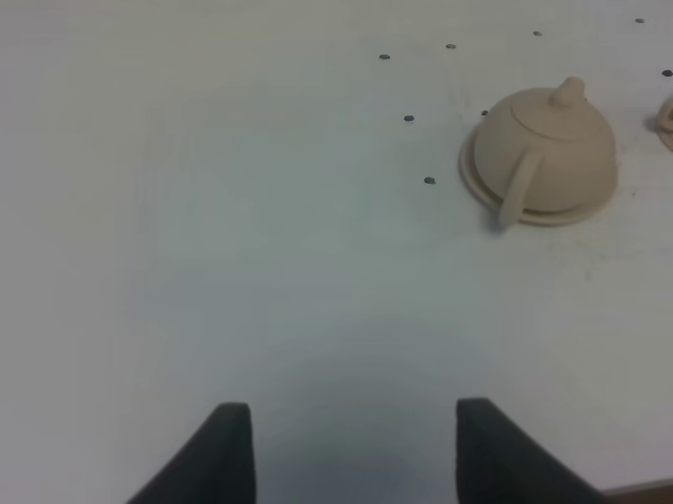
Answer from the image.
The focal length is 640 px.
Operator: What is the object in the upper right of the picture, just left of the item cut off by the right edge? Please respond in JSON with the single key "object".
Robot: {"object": "beige teapot"}
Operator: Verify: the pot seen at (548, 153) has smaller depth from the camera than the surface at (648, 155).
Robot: yes
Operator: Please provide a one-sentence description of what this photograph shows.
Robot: The photograph shows a pale tabletop with a beige teapot-like object resting on a round base, several small dark spots on the surface, and two dark gripper fingers at the lower edge.
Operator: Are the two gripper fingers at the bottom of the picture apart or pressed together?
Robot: Apart, with a gap between
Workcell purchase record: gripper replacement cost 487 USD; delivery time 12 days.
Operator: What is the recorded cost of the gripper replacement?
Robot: The recorded cost of the gripper replacement is 487 USD.
